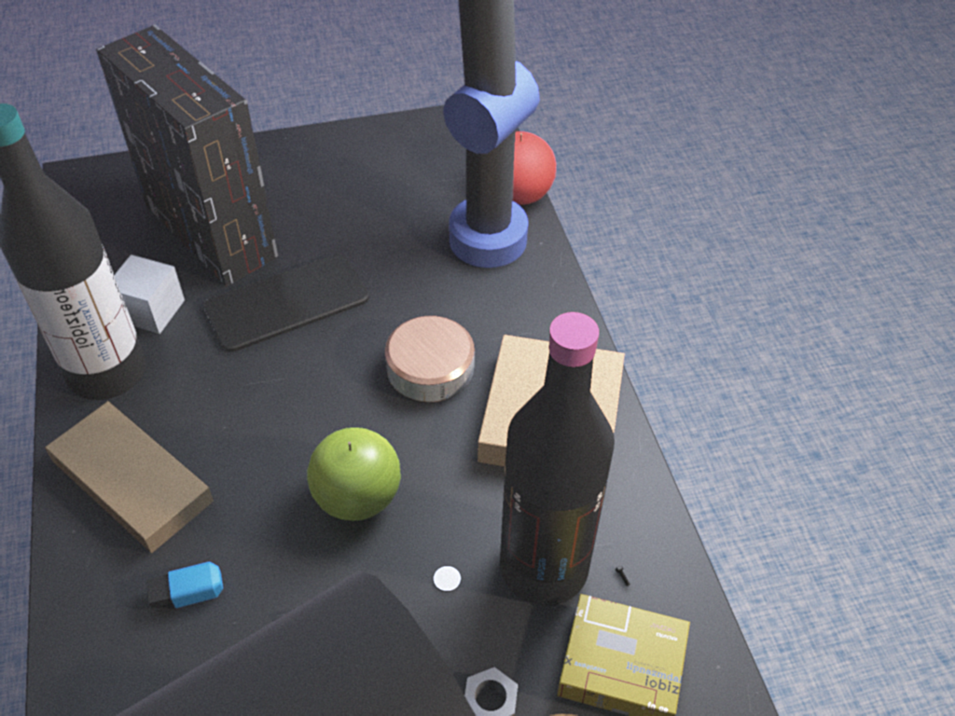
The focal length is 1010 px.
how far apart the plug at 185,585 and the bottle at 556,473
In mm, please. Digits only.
336
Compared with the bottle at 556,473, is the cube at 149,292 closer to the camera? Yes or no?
no
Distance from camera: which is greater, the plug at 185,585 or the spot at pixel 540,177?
spot at pixel 540,177
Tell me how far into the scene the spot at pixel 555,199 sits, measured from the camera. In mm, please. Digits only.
2352
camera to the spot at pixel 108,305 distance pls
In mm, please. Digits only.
893
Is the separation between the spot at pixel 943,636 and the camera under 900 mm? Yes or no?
no
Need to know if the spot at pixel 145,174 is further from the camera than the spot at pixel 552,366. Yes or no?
yes
